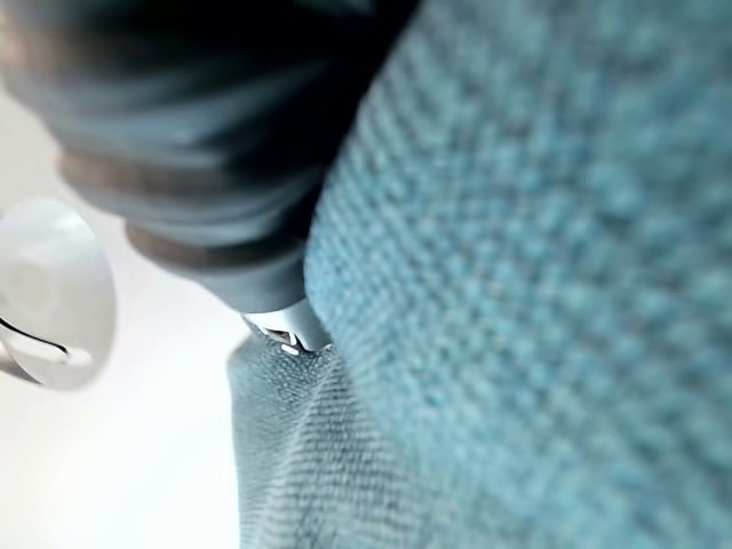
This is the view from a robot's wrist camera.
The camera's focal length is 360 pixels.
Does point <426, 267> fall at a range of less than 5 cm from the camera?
No.

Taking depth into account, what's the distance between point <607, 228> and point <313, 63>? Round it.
Approx. 6 cm.

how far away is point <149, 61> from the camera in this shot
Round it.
Approx. 6 cm.

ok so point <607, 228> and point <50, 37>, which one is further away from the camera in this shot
Point <50, 37>.

